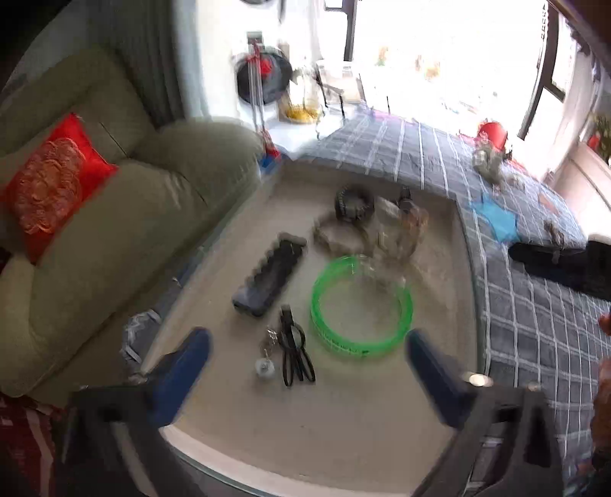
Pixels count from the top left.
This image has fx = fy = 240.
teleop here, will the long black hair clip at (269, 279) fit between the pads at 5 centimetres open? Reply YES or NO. YES
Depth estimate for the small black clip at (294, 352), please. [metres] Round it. 0.15
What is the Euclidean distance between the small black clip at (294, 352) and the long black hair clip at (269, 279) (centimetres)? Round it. 6
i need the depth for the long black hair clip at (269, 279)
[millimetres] 178
